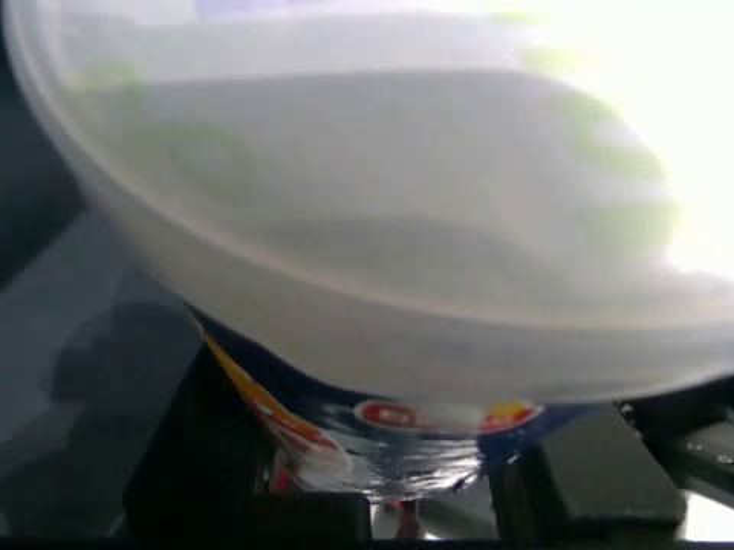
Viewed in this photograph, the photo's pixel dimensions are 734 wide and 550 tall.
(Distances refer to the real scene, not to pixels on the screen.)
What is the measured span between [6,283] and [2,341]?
30 mm

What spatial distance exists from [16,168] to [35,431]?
14.6 centimetres

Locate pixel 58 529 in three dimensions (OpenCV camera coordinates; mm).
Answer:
(-125, 103, 192)

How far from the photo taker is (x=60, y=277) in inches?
9.41

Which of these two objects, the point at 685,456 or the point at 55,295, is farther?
the point at 685,456

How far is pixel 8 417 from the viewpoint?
203 millimetres

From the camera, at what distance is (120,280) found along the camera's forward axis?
0.811 feet

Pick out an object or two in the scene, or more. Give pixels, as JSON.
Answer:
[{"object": "lid", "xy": [453, 184]}]

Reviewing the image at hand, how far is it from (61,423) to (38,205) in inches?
4.70

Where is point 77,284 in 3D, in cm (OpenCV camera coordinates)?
(-14.5, 0.5, 24.0)

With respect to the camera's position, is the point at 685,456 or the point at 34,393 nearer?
the point at 34,393

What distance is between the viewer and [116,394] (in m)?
0.222

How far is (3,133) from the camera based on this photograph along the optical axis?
26.9cm

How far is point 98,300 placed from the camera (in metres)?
0.239

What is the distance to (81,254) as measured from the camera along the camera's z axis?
9.76 inches

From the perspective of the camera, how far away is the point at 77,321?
23.1 centimetres

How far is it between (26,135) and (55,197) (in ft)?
0.157
